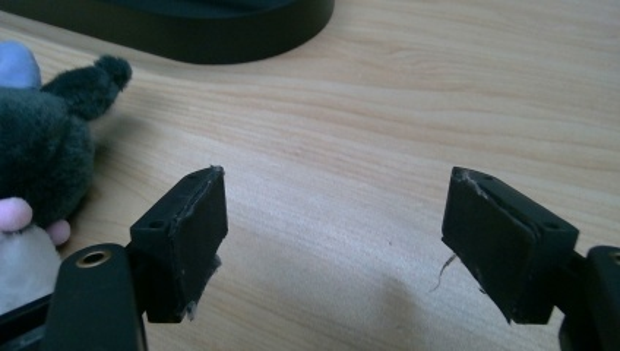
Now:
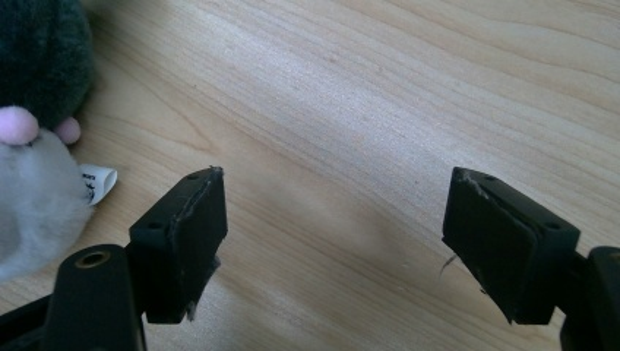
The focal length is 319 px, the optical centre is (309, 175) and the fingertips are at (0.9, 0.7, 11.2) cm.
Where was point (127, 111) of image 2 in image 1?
[117, 214]
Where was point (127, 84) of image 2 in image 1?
[120, 192]
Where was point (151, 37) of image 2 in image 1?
[144, 155]
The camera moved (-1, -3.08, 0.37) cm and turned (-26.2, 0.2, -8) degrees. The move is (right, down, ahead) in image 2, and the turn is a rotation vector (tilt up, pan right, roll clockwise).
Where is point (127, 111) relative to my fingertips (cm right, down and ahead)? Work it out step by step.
Same point in image 1: (117, 214)
Lens distortion: small
With the camera's turn undone = (117, 214) rotated by (26.2, -0.2, 8) degrees = (109, 34)
Disparity in y = 34 - 111 = -77 px
Pixels from centre = 34 - 175 = -141 px
Depth = (focal length * move down - pixels from centre * move ahead) / disparity = (319 * (-3.08) - (-141) * 0.37) / (-77) = (-982.52 - (-52.17)) / (-77) = -930.35 / (-77) = 12.1 cm
Right of the camera = (x - centre x) * depth / focal length = (127 - 309) * 12.1 / 319 = -6.9 cm
Down from the camera = (y - centre y) * depth / focal length = (111 - 175) * 12.1 / 319 = -2.4 cm
Offset = (right, down, depth) - fingertips = (-6.9, -2.4, 12.1) - (0.9, 0.7, 11.2) = (-7.8, -3.1, 0.9) cm
Between the fingers? no
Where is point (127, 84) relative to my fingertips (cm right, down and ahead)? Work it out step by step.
Same point in image 1: (120, 192)
Lens distortion: small
With the camera's turn undone = (120, 192) rotated by (26.2, -0.2, 8) degrees = (108, 8)
Disparity in y = 8 - 84 = -76 px
Pixels from centre = 8 - 175 = -167 px
Depth = (focal length * move down - pixels from centre * move ahead) / disparity = (319 * (-3.08) - (-167) * 0.37) / (-76) = (-982.52 - (-61.79)) / (-76) = -920.73 / (-76) = 12.1 cm
Right of the camera = (x - centre x) * depth / focal length = (127 - 309) * 12.1 / 319 = -6.9 cm
Down from the camera = (y - centre y) * depth / focal length = (84 - 175) * 12.1 / 319 = -3.5 cm
Offset = (right, down, depth) - fingertips = (-6.9, -3.5, 12.1) - (0.9, 0.7, 11.2) = (-7.8, -4.2, 0.9) cm
Between the fingers? no
